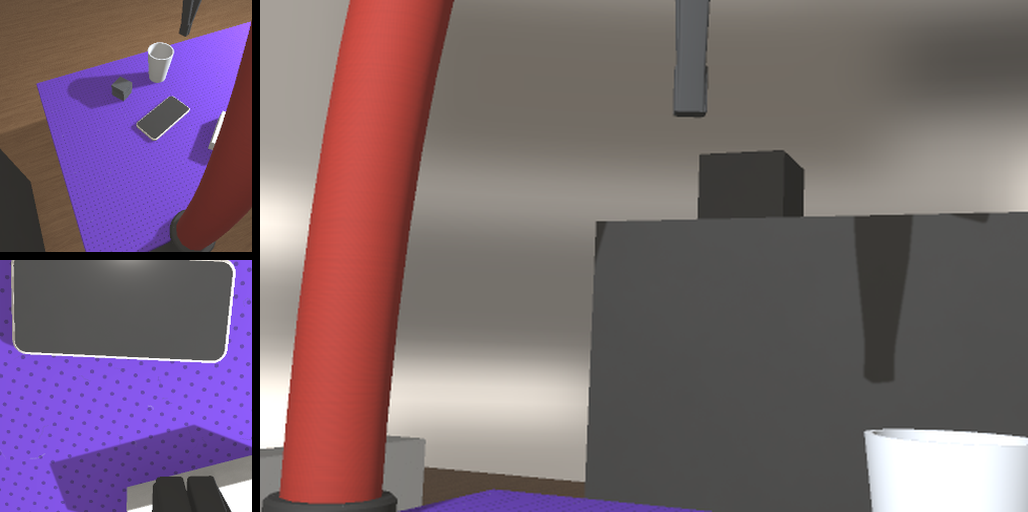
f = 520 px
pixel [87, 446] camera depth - 389 millimetres
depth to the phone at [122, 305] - 344 millimetres
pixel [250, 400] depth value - 375 millimetres
